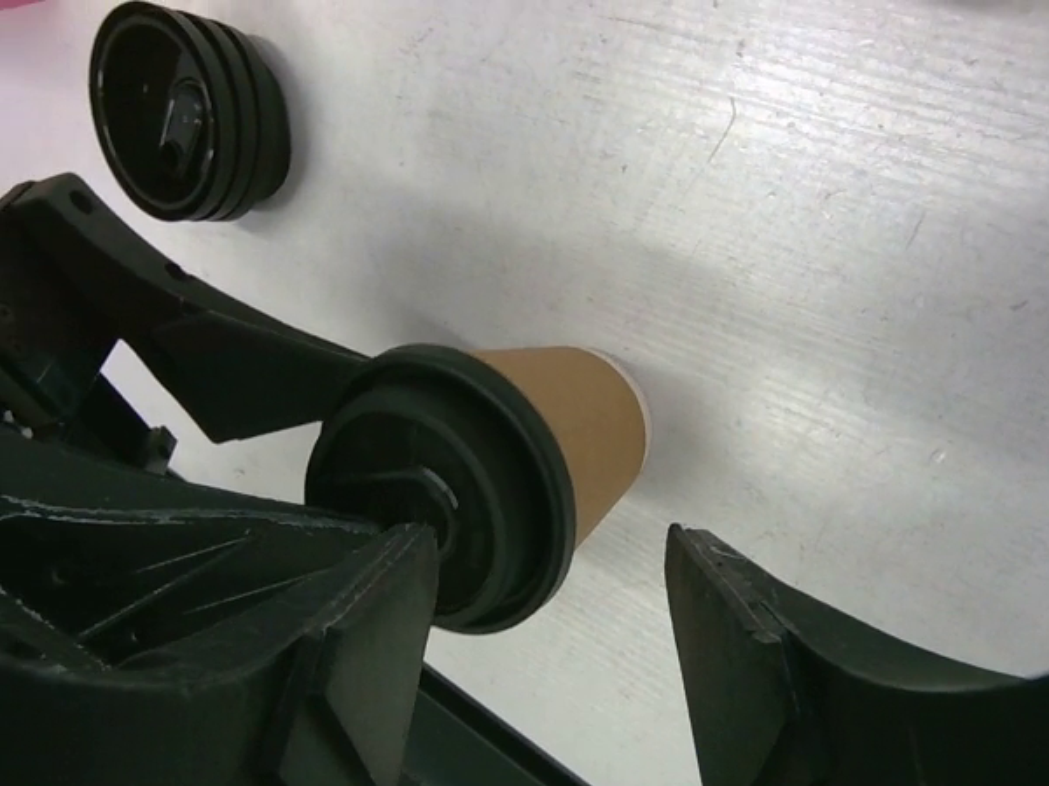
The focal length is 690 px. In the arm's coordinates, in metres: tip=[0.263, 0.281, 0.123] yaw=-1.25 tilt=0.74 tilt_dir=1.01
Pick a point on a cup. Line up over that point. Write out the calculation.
Cup: pixel (574, 420)
Going straight down, the gripper lands at: (710, 379)
Gap right in the image ≈ -0.020 m
Gap up in the image ≈ 0.000 m
Image right, in the arm's axes = (cos(yaw), sin(yaw)) = (cos(-1.25), sin(-1.25)) = (0.315, -0.949)
Image up, in the arm's axes = (-sin(yaw), cos(yaw)) = (0.949, 0.315)
Move = gap right × image right + gap up × image up = -0.020 × (0.315, -0.949) + 0.000 × (0.949, 0.315) = (-0.006, 0.019) m
Target = tip + move = (0.263, 0.281) + (-0.006, 0.019) = (0.257, 0.300) m
Length of the move = √((-0.006)² + 0.019²) = 0.01992 m
Lined up before moving (within 0.02 m)? 0.01992 < 0.02, so yes
